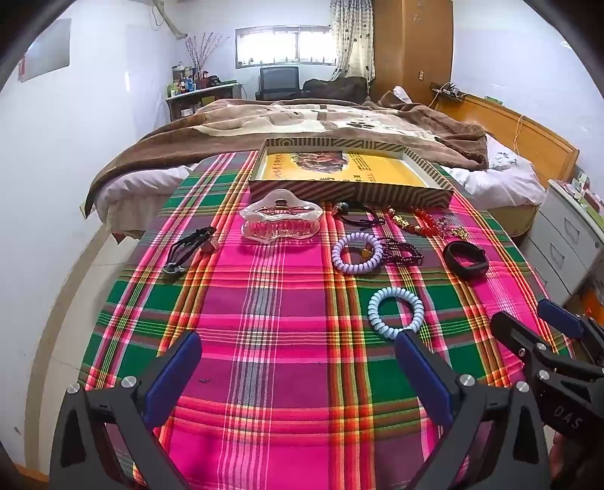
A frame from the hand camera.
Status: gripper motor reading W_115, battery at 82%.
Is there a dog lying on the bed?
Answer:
No, there is no dog on the bed.
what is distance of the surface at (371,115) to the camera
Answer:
Approx. 1254 mm.
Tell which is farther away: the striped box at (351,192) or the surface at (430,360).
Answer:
The striped box at (351,192).
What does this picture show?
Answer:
A bedroom with a bed at the back and, in front of it, a table with a bright plaid cloth holding hair accessories, bracelets and a shallow box, with black robot grippers at the edges.
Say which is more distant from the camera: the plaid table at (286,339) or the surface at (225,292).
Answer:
The surface at (225,292).
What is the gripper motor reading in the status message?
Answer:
The gripper motor reading is W_115.
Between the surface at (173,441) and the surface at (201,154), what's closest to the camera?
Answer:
The surface at (173,441).
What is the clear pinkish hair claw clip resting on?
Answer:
The plaid tablecloth
